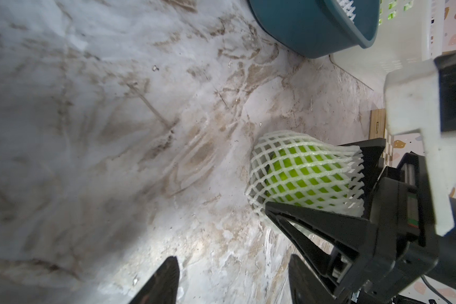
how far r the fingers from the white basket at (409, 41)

Distance is 10 in.

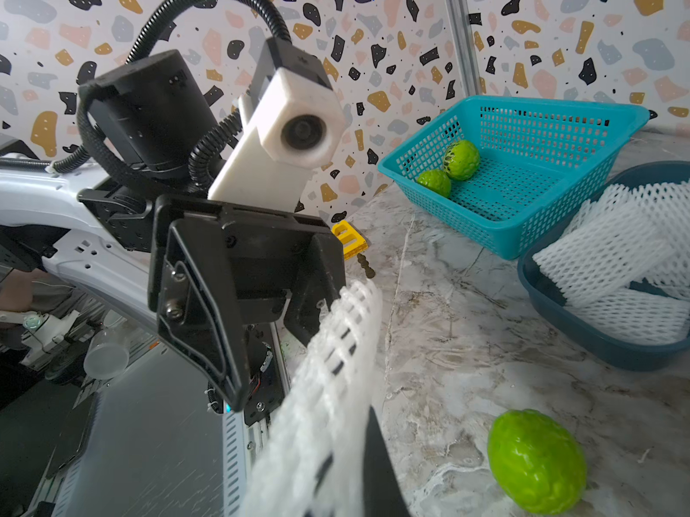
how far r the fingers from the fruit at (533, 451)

Distance is 9 in.

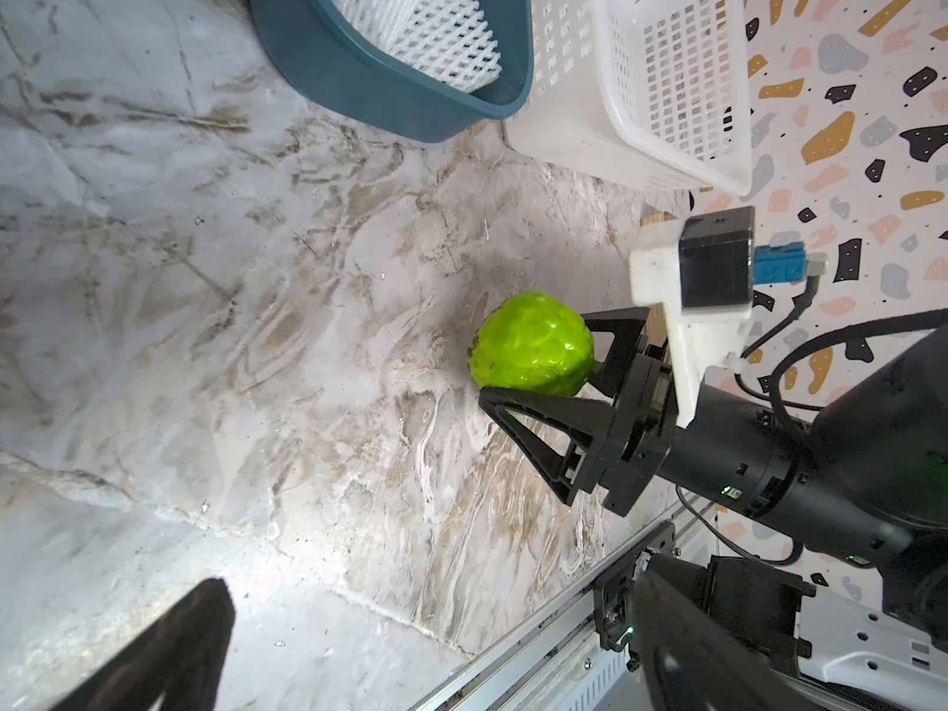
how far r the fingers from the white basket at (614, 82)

Distance is 11 in.

